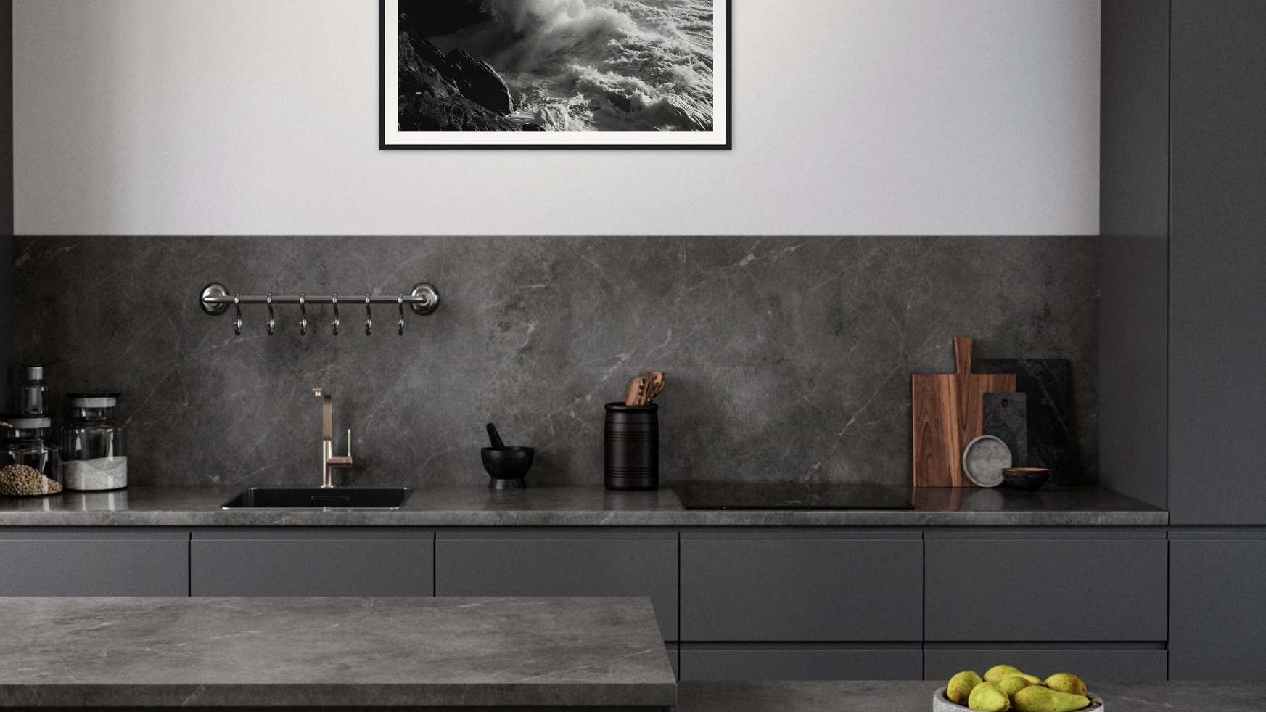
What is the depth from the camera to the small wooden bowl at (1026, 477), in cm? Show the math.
Edge pixels: (1002, 478), (1049, 479)
Real span across the line of sight ≈ 14.4 cm
Span in pixels = √((1049 - 1002)² + (479 - 478)²) = 47 px
Focal length ≈ 1390 px
Distance from the camera = focal length · real span / span in pixels = 1390 · 14.4 / 47 = 425.9 cm
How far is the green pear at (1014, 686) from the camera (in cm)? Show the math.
Edge pixels: (1005, 694), (1037, 678)
Real span across the line of sight ≈ 5.6 cm
Span in pixels = √((1037 - 1005)² + (694 - 678)²) = 36 px
Distance from the camera = focal length · real span / span in pixels = 1390 · 5.6 / 36 = 216.2 cm
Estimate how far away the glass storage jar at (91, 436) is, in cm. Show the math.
Edge pixels: (96, 394), (96, 490)
Real span across the line of sight ≈ 29.6 cm
Span in pixels = 490 - 394 = 96 px
Distance from the camera = focal length · real span / span in pixels = 1390 · 29.6 / 96 = 428.6 cm
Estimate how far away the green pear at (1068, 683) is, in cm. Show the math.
Edge pixels: (1045, 679), (1087, 687)
Real span across the line of sight ≈ 6.7 cm
Span in pixels = √((1087 - 1045)² + (687 - 679)²) = 43 px
Distance from the camera = focal length · real span / span in pixels = 1390 · 6.7 / 43 = 216.6 cm
